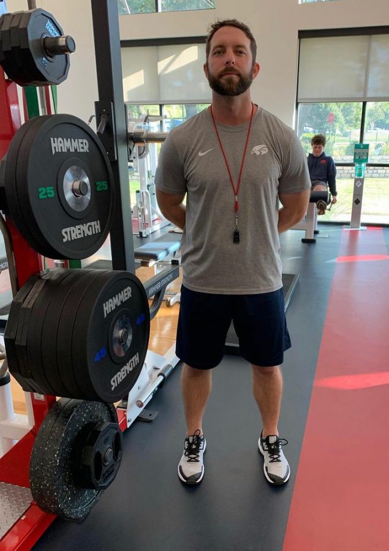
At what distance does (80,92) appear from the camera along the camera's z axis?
7059mm

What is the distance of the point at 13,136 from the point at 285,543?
1507mm

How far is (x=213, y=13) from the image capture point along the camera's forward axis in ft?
21.0

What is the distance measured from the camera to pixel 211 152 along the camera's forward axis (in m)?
1.50

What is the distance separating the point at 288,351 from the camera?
112 inches

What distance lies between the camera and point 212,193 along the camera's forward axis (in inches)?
59.3

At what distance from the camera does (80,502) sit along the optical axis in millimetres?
1380

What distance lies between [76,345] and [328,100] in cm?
635

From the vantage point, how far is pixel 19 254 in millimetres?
1290

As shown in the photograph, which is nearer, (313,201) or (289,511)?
(289,511)

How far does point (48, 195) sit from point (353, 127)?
6.40 metres

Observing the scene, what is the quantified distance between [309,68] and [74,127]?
611cm

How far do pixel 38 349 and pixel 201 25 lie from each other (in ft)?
21.4

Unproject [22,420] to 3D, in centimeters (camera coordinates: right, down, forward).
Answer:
(-68, 57, 175)

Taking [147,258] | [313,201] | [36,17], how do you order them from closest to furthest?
[36,17], [147,258], [313,201]

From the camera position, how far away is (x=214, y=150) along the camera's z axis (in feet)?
4.93

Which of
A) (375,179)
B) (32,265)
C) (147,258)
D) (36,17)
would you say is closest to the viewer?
(36,17)

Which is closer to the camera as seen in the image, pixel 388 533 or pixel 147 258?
pixel 388 533

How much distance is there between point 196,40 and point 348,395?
5985 millimetres

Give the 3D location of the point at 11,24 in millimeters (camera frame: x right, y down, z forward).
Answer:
(-450, -620, 1089)

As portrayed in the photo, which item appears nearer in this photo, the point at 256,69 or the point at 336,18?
the point at 256,69

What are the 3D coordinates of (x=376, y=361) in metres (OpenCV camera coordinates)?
(1.11, 0.52, 2.69)

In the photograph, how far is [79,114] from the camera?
720cm
